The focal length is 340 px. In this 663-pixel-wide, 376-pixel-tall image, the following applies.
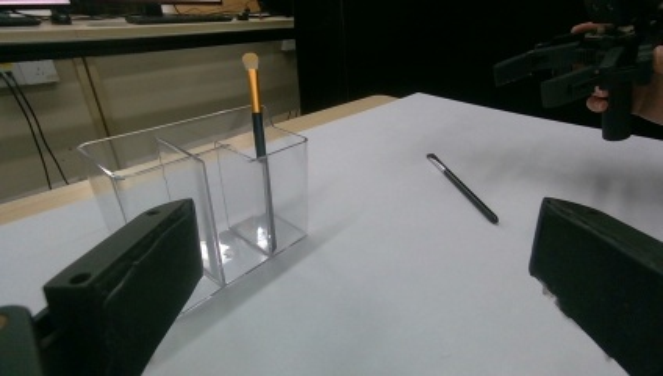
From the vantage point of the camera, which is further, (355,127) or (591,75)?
(355,127)

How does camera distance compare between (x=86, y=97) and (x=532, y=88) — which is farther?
(x=86, y=97)

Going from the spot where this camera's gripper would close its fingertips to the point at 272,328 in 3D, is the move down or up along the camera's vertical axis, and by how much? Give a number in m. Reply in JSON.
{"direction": "down", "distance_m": 0.078}

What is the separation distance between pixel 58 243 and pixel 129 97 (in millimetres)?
1278

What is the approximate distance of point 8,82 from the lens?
101.8 centimetres

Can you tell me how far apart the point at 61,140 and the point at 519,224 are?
4.722 feet

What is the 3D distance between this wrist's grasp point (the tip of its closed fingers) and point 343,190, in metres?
0.24

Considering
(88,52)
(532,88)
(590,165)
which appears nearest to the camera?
(590,165)

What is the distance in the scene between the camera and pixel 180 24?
1.40 metres

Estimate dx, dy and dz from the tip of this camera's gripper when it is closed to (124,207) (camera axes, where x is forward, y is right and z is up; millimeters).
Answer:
(51, -111, -2)

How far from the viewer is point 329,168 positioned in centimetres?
40.3

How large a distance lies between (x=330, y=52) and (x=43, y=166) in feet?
3.85

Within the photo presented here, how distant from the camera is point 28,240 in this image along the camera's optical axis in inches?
10.67

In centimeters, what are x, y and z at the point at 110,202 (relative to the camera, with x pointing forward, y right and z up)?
(17.6, -11.6, -0.8)

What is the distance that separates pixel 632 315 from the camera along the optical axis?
64mm

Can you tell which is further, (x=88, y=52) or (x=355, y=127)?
(x=88, y=52)

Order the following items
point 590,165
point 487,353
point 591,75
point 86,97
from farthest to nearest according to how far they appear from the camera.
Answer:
point 86,97 > point 590,165 > point 591,75 > point 487,353

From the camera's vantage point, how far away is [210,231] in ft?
0.68

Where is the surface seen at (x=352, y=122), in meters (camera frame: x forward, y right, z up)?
(0.549, 0.033, 0.105)

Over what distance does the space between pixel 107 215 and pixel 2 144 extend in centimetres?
126.6

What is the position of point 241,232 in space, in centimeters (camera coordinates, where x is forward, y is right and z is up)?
(22.6, -6.0, -3.0)

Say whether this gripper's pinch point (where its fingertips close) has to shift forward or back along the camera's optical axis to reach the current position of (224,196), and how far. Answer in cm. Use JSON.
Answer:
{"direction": "forward", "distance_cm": 9.2}

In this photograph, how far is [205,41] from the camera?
1.08 meters

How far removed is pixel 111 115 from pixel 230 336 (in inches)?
55.55

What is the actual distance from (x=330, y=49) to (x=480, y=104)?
0.68 meters

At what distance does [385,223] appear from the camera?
1.007 ft

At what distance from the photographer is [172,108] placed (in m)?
1.49
